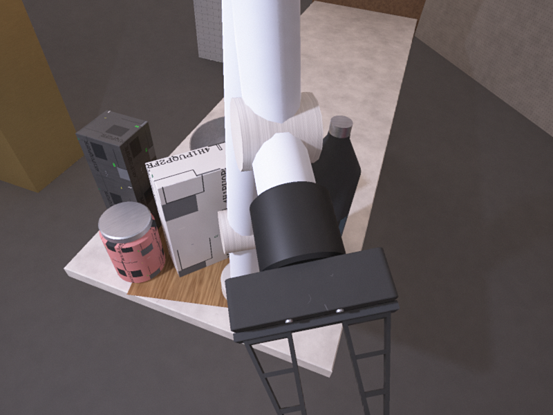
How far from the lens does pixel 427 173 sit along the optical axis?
207.9 cm

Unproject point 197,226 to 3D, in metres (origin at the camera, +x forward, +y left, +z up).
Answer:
(0.583, 0.129, -0.031)

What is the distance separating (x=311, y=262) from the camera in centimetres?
24.3

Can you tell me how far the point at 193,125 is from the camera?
2.267 m

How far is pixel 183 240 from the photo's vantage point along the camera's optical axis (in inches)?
23.18

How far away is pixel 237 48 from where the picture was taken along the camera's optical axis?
0.268 m

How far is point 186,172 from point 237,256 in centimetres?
14.6

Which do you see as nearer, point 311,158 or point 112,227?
point 311,158

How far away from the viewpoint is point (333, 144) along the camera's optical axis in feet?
1.592

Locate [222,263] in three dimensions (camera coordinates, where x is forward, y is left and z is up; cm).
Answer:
(67.9, 10.2, -10.7)

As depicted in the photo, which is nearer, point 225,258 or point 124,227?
point 124,227

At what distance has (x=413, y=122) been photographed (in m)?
2.445

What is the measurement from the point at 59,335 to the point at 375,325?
1.193 metres

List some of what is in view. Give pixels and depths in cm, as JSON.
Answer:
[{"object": "box", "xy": [191, 205], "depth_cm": 54.4}, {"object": "jar", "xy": [132, 241], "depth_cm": 56.3}]

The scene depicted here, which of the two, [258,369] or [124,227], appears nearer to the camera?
[258,369]

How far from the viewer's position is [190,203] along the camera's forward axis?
540 millimetres

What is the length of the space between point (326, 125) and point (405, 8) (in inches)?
41.73

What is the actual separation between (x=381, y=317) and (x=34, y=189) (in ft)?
6.546
